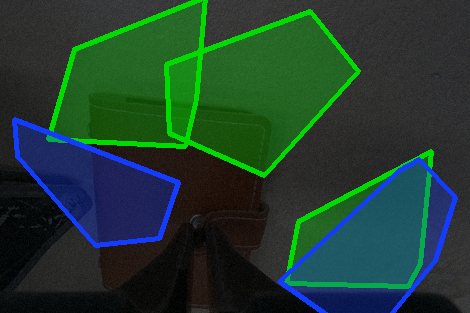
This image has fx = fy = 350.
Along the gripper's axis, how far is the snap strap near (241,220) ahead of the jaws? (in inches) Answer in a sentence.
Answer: Along the tool axis, the snap strap near (241,220) sits beyond the tool tip by 0.3 in.
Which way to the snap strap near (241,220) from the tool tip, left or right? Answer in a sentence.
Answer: The side of the gripper that the snap strap near (241,220) is on is the right.
